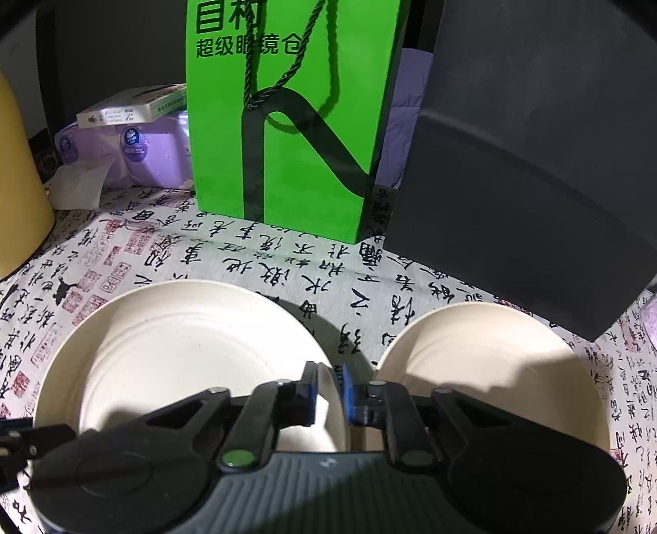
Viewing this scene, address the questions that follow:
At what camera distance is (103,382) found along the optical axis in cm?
15.0

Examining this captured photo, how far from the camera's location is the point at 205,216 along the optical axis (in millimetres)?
294

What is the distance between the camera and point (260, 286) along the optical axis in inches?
9.33

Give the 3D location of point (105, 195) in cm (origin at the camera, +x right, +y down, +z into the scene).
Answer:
(-29.6, -13.4, 30.9)

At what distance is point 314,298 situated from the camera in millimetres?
237

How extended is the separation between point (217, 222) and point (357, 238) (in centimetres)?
14.2

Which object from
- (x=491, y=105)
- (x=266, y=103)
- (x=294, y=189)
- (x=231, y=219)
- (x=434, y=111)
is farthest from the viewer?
(x=231, y=219)

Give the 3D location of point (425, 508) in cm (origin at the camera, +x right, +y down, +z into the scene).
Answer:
(1.7, 3.7, 4.2)

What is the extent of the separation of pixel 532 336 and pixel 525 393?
4.6 centimetres

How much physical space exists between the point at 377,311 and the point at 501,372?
11.1cm

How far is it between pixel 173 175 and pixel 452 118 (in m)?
0.297

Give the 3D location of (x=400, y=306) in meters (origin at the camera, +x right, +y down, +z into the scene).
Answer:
(0.056, 0.007, 0.239)

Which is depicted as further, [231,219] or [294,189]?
[231,219]

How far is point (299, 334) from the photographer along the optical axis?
17.0cm

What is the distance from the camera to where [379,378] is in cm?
16.8

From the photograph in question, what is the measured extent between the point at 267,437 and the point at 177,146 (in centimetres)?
31.9

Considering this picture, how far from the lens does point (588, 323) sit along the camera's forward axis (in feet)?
0.732

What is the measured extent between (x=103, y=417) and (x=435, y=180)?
0.941 ft

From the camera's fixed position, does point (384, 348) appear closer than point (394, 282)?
Yes

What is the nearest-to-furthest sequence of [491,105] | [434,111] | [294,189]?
[491,105] → [434,111] → [294,189]

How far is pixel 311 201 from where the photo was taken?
0.261m

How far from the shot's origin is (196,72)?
19.1cm

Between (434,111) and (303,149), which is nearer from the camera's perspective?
(434,111)
